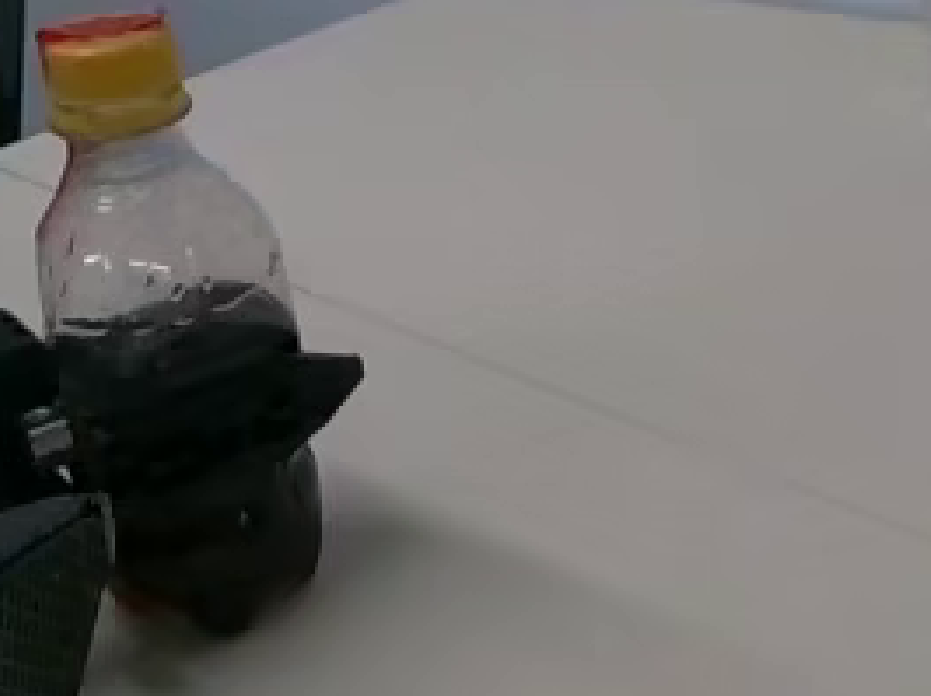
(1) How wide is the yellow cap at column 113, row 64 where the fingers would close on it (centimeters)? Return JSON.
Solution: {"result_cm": 3.2}
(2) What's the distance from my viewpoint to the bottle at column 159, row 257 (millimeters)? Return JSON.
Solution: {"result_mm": 337}
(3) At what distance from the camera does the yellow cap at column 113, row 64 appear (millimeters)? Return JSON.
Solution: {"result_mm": 324}
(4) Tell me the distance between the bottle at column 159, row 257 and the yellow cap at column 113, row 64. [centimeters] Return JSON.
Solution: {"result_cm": 4.6}
